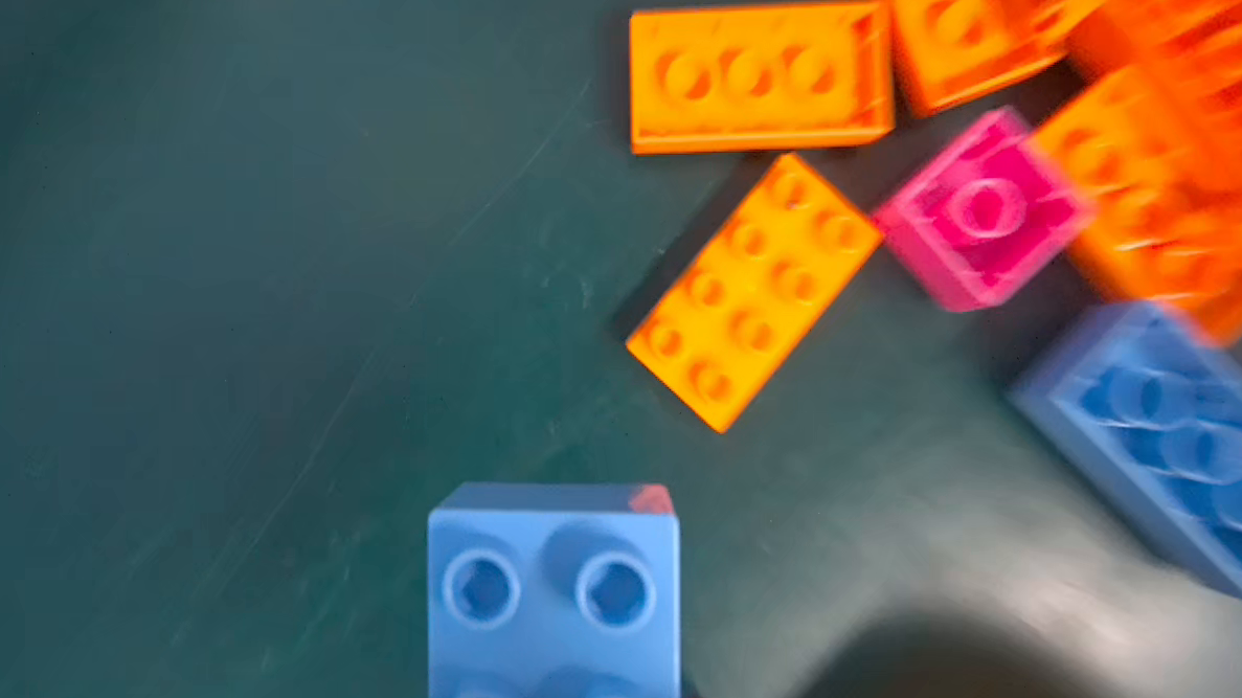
Query: Looking at the picture, what's the actual width of the orange brick at [773, 75] in cm?
Result: 3.6 cm
Query: Which one is farther, camera-wise: the magenta brick at [975, 224] or the blue brick at [550, 564]?
Result: the magenta brick
Query: I'd like the real length of the orange brick at [773, 75], please. In cm, please.
Result: 6.7 cm
Query: What distance is the orange brick at [773, 75] from the camera at in cm?
Result: 18.8 cm
Query: How far would I have to move to get from the orange brick at [773, 75] to the magenta brick at [975, 224] in a straight line in cm?
Result: 6.2 cm
